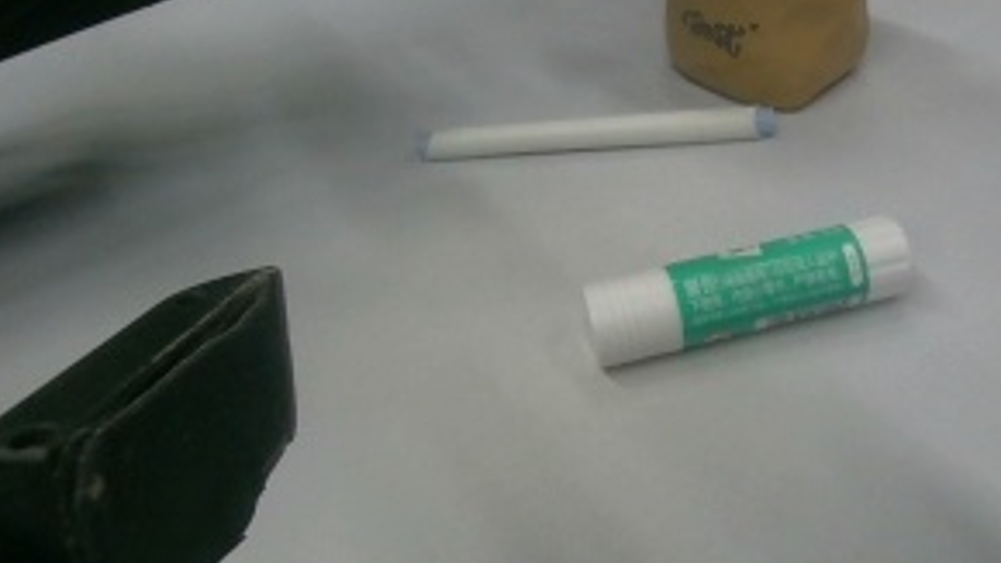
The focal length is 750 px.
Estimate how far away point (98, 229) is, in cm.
31.5
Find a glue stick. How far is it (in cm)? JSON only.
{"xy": [705, 298], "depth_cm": 21.3}
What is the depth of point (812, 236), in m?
0.221
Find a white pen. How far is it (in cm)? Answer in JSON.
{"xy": [740, 122], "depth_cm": 29.3}
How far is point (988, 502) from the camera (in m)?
0.182
